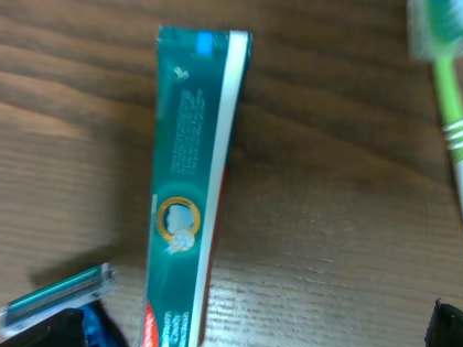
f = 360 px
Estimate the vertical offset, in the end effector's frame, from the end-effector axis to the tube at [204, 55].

The gripper should go 0.063 m up.

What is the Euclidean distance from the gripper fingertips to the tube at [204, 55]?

Distance is 0.088 m.

